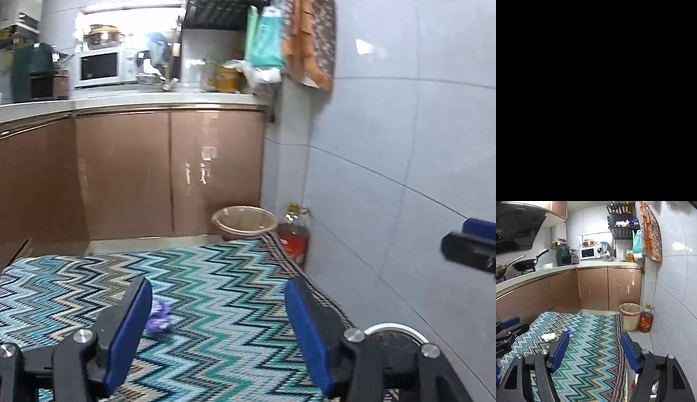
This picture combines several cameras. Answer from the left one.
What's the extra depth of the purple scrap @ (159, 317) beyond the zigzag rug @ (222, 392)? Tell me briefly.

73 mm farther.

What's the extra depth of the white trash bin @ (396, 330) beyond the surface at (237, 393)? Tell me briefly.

341 mm farther.

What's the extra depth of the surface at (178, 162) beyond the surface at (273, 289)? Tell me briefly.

796 mm farther.

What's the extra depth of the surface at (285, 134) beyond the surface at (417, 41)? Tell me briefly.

621 mm farther.

